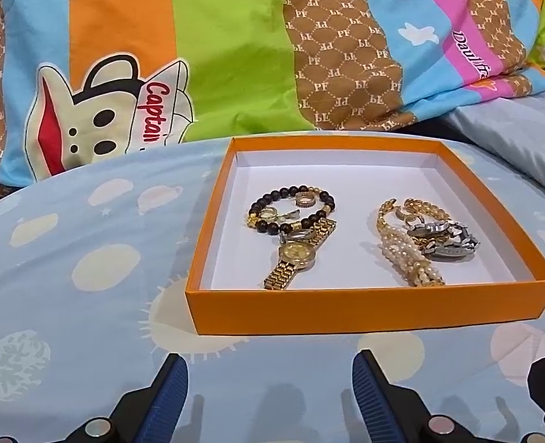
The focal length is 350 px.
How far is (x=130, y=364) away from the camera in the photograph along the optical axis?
15.6 centimetres

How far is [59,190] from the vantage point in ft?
1.061

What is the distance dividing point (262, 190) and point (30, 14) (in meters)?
0.376

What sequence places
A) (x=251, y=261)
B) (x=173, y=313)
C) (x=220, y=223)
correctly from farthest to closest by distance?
(x=220, y=223)
(x=251, y=261)
(x=173, y=313)

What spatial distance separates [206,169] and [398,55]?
12.66 inches

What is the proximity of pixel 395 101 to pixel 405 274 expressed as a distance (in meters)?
0.297

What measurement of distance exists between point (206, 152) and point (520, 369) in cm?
33.1

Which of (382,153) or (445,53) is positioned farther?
(445,53)

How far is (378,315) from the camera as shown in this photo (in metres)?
0.161

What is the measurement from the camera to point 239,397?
0.141 metres

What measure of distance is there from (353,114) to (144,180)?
0.877 ft

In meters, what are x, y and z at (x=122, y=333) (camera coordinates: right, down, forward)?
(-0.082, 0.059, 0.172)

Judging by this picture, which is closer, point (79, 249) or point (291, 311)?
point (291, 311)

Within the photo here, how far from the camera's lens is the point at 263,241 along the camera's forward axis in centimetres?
23.7

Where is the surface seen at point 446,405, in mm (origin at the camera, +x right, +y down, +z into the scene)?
(80, 81, 129)

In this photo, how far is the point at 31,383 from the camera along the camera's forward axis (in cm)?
14.1

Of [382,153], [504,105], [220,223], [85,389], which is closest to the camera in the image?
[85,389]

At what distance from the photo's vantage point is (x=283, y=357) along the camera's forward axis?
6.24 inches

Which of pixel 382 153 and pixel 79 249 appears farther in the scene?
pixel 382 153

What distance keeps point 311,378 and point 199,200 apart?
18.0 cm

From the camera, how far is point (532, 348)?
14.7cm

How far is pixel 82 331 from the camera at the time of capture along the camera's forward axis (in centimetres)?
17.2

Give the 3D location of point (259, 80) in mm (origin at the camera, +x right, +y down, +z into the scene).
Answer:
(-16, -175, 413)
